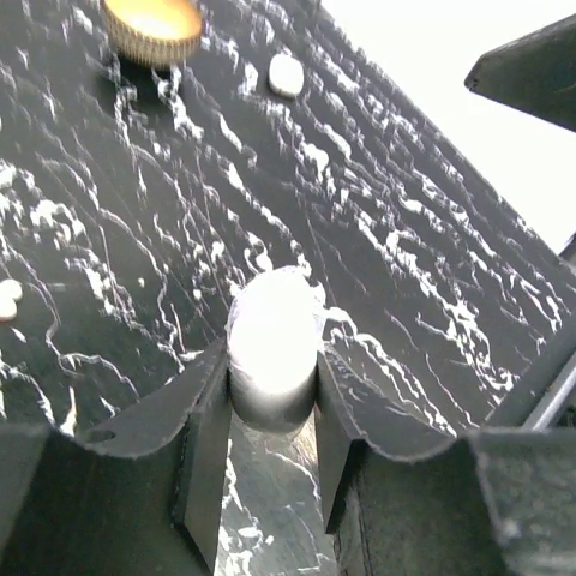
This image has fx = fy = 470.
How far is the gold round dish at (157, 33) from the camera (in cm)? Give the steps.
Physical size ≈ 9.6 cm
Edges: (109, 33), (201, 33)
Size in the image = 201 − 109 = 92 px
Depth = focal length × physical size / size in the image = 470 × 9.6 / 92 = 49.0 cm
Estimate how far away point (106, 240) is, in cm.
40.5
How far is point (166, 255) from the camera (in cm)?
42.1
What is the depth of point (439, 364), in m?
0.481
